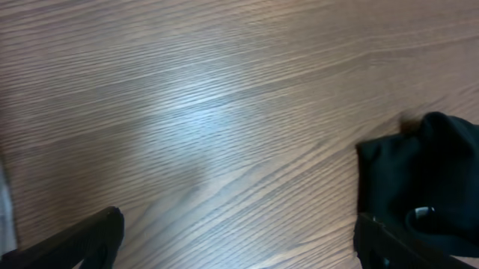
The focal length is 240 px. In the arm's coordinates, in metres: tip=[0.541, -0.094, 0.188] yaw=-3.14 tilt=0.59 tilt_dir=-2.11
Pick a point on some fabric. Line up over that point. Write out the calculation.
Fabric: pixel (420, 164)
Spot straight below the gripper: (183, 171)
Gap right in the picture ≈ 0.322 m
Gap up in the picture ≈ 0.005 m
Picture right, in the arm's axes = (cos(yaw), sin(yaw)) = (cos(-3.14), sin(-3.14)) = (-1.000, -0.002)
Picture up, in the arm's axes = (-sin(yaw), cos(yaw)) = (0.002, -1.000)
Move = gap right × picture right + gap up × picture up = 0.322 × (-1.000, -0.002) + 0.005 × (0.002, -1.000) = (-0.322, -0.006) m
Target = tip + move = (0.541, -0.094) + (-0.322, -0.006) = (0.219, -0.100) m
Length of the move = √((-0.322)² + (-0.006)²) = 0.322 m
Lined up already (within 0.02 m)? 0.322 ≥ 0.02, so no
